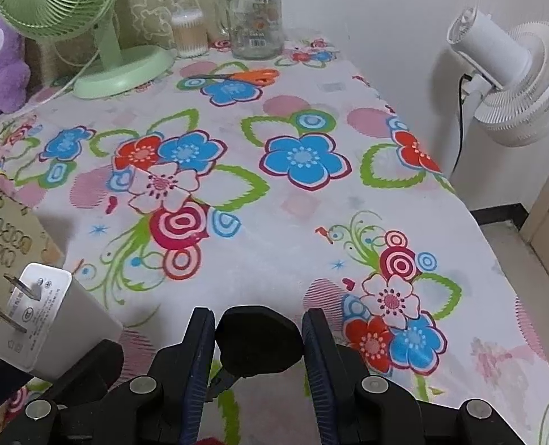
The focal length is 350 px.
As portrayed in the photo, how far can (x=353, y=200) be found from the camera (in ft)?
0.907

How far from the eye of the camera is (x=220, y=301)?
8.58 inches

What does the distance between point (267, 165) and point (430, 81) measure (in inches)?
24.25

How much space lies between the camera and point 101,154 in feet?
1.119

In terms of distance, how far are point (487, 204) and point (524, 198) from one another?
184 millimetres

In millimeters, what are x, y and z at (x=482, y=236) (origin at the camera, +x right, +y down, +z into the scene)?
(168, 10, 245)

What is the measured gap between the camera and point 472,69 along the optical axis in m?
0.551

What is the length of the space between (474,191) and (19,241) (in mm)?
1213

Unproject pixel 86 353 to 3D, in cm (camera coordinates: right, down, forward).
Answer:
(-7.1, 4.9, 11.1)

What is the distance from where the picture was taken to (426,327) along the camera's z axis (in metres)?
0.198

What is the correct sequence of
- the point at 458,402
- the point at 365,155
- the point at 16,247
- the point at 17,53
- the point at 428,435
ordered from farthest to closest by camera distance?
the point at 17,53
the point at 365,155
the point at 16,247
the point at 458,402
the point at 428,435

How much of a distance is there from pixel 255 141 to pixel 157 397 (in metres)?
0.293

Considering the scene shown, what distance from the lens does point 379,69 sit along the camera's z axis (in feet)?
2.230

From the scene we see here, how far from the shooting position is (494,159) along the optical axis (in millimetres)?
937

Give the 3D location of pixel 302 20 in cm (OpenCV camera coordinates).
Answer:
(5.8, -38.7, 58.5)

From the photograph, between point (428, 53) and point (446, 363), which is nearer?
point (446, 363)

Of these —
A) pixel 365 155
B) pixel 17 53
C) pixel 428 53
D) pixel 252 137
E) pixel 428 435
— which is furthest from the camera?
pixel 428 53

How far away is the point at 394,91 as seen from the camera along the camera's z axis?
2.374 feet

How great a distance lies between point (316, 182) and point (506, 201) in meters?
1.159

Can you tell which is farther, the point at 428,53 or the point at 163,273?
the point at 428,53

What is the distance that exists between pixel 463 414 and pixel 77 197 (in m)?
0.337

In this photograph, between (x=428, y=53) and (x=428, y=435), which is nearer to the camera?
(x=428, y=435)

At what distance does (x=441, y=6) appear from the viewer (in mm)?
574
